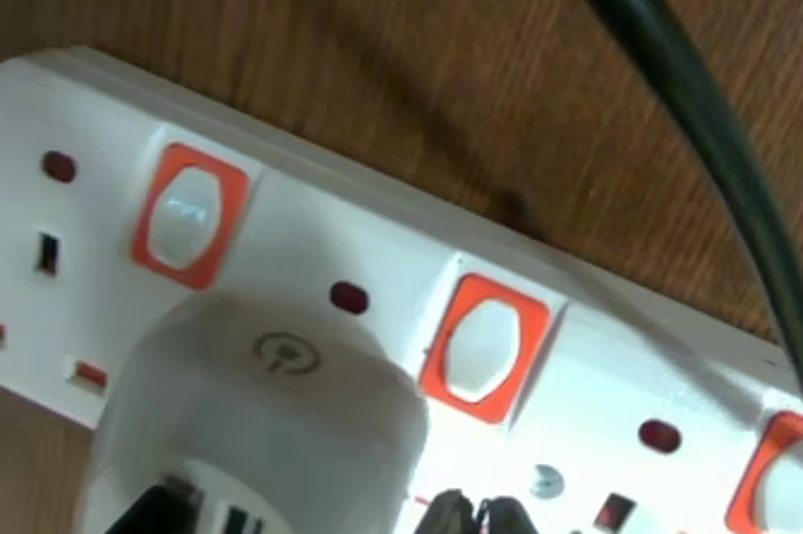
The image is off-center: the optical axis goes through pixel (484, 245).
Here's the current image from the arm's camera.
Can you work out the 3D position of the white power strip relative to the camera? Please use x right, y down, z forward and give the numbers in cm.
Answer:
(2.3, 2.7, 12.4)
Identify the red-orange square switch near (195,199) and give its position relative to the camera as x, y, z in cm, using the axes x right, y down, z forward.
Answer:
(-4.8, -0.8, 12.9)
